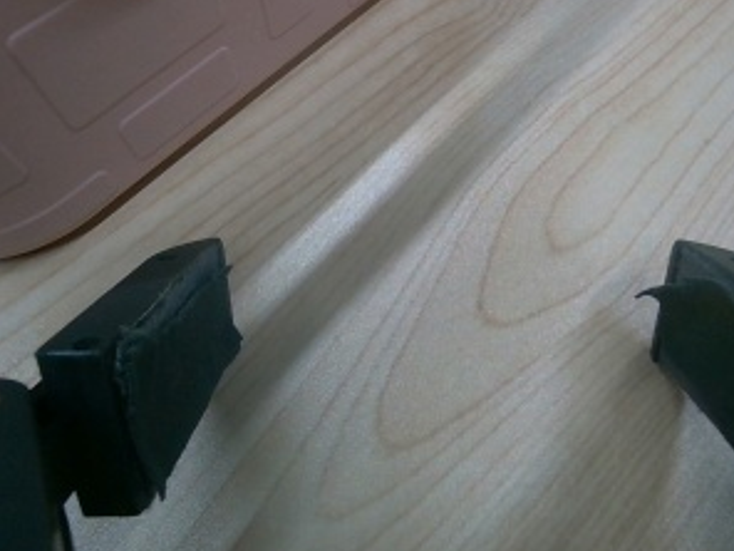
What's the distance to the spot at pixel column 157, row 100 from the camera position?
It's about 10.8 centimeters away.
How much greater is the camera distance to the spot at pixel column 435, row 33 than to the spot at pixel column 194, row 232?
The spot at pixel column 435, row 33 sits 2.1 centimeters further back.
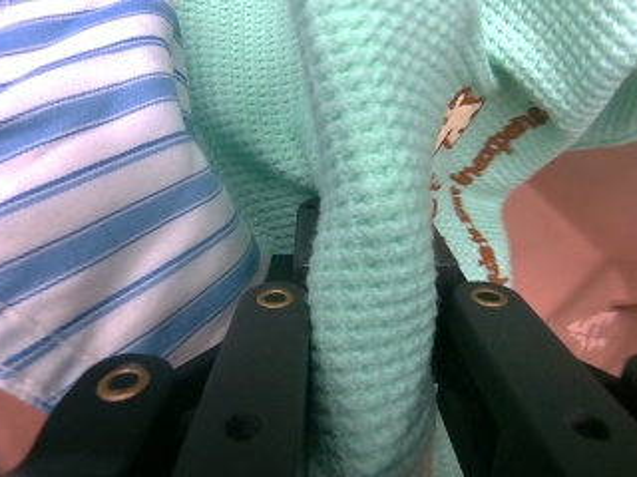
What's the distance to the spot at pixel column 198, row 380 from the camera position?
It's about 6.9 centimeters away.
